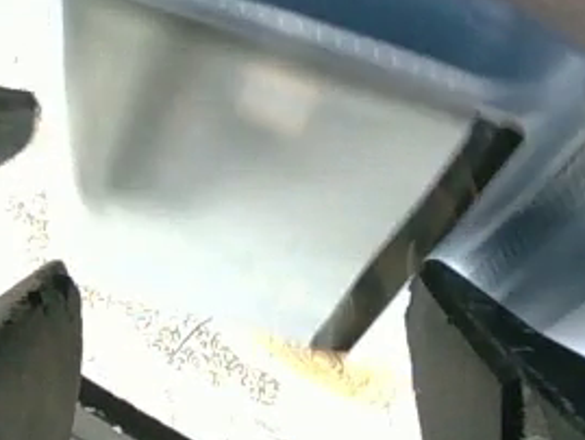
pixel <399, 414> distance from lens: 212 millimeters
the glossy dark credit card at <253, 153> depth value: 123 millimeters
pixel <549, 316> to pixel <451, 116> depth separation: 29 millimeters
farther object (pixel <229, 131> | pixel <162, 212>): Pixel <162, 212>
